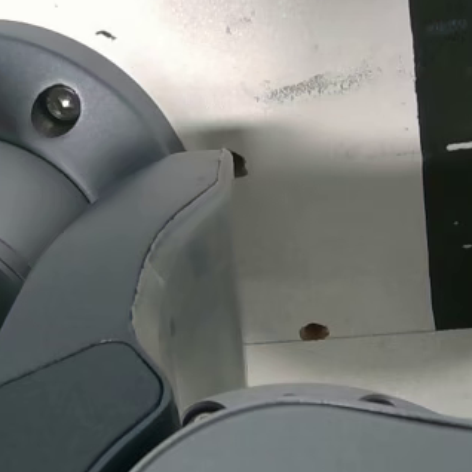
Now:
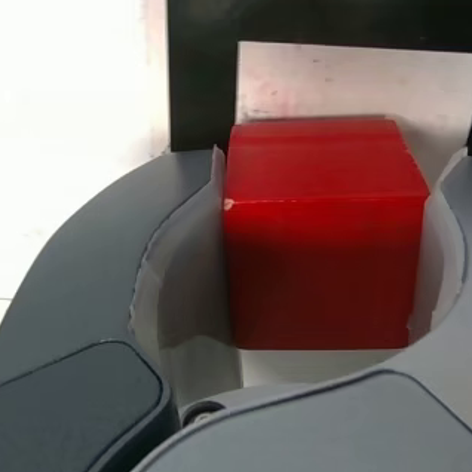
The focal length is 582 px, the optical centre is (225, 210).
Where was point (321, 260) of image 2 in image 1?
out of view
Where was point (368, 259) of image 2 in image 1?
out of view
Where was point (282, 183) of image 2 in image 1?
out of view
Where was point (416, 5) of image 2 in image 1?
out of view
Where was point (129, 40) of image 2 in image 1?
out of view
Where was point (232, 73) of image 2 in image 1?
out of view
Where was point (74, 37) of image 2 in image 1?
out of view
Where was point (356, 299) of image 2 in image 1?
out of view
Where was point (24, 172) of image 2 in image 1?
out of view
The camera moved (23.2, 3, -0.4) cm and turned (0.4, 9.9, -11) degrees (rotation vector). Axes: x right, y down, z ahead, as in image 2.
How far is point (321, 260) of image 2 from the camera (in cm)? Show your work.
Same point in image 1: out of view, so can't triangulate
Depth: about 11.4 cm
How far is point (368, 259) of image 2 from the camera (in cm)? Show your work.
Same point in image 1: out of view, so can't triangulate
Depth: about 11.3 cm
